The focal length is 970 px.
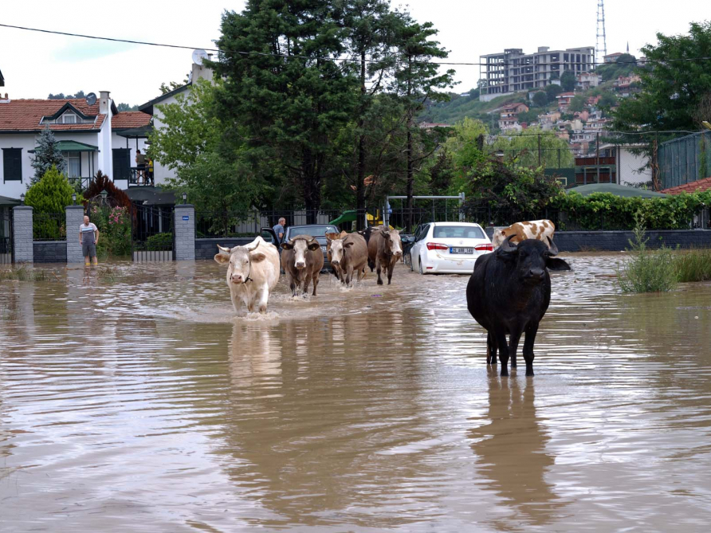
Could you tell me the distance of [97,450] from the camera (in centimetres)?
670

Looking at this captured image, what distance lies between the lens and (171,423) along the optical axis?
7.54m

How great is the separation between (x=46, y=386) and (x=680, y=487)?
20.0ft

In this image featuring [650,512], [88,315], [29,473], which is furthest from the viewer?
[88,315]

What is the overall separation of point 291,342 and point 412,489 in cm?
715

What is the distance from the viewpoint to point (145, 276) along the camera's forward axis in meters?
28.0

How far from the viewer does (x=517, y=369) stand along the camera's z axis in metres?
9.93

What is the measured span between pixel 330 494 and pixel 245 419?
2.13 meters

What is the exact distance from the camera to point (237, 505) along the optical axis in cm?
547

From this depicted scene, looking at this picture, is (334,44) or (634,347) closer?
(634,347)

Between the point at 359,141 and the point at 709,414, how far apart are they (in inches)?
1354

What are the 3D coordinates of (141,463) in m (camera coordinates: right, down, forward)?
(-1.41, 1.30, 6.35)

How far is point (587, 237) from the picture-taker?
41266 mm

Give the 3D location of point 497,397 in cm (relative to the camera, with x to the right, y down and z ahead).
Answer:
(124, 114, 845)

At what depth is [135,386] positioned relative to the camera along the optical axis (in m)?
9.31

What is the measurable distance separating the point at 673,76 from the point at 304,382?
201ft

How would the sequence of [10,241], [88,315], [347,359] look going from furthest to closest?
1. [10,241]
2. [88,315]
3. [347,359]

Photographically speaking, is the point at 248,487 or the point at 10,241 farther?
the point at 10,241

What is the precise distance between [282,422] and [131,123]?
64.7 metres

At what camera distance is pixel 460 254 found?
83.5ft

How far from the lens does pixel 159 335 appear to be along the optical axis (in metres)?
13.7

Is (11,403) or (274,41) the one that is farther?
(274,41)

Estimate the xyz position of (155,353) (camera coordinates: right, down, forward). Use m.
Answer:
(-2.44, 1.06, 11.74)
